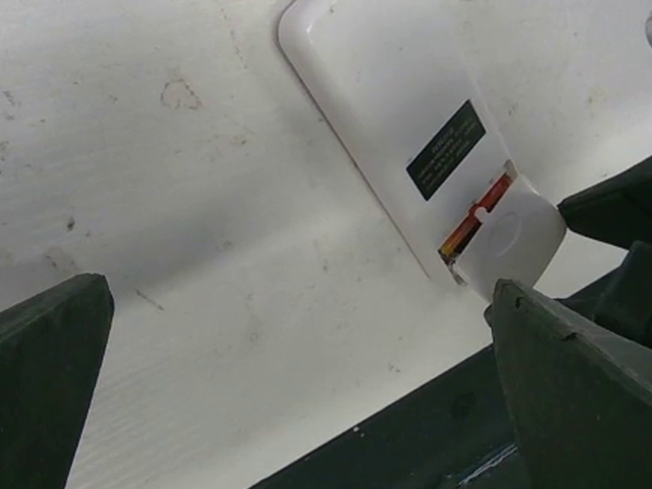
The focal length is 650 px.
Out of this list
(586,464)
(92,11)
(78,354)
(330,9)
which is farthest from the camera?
(330,9)

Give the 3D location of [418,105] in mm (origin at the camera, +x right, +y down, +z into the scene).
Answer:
(32, -48, 222)

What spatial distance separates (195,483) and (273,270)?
0.080 meters

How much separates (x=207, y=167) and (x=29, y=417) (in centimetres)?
10.7

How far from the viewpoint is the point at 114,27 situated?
6.92 inches

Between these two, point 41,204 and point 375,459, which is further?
point 375,459

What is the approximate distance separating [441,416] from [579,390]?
207 mm

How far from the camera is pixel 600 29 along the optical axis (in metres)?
0.296

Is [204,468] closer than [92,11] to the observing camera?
No

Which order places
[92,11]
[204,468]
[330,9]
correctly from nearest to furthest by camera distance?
[92,11], [330,9], [204,468]

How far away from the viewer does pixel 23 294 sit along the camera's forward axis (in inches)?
7.12

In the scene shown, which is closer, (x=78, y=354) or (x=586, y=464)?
(x=586, y=464)

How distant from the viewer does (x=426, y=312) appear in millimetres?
276

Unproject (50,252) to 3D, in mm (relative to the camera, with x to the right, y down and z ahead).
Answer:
(-78, 2, 182)

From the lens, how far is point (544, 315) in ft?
0.383

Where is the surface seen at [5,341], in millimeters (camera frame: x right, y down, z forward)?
(-50, 15, 102)

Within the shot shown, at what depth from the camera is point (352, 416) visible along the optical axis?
26.7cm

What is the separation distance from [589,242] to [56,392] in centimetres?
28.2

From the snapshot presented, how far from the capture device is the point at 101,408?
20.3 cm

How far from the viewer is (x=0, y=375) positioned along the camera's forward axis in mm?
100

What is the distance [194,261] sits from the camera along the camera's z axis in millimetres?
208

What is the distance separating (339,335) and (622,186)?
11.6 cm

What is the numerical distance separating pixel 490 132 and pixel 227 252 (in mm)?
110
